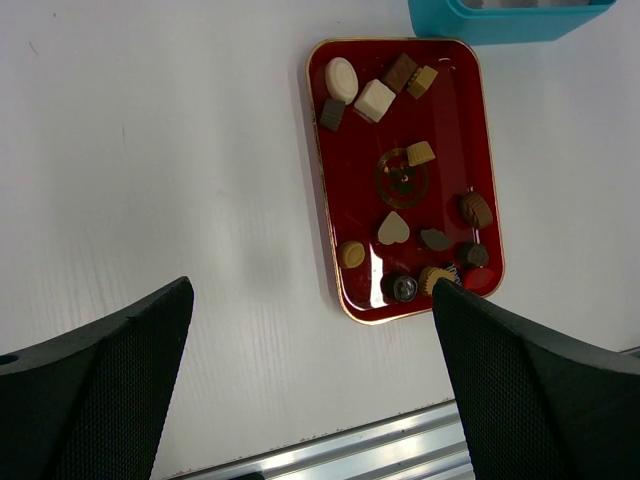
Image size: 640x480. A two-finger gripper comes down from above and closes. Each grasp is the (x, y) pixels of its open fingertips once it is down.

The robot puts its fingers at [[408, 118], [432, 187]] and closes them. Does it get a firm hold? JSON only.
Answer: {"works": true}

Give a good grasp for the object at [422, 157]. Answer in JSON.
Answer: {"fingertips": [[408, 133], [421, 177]]}

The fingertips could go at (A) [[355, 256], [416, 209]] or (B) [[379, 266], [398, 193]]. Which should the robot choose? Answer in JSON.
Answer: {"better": "B", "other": "blocked"}

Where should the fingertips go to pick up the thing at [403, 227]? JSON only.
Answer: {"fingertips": [[387, 199], [388, 255]]}

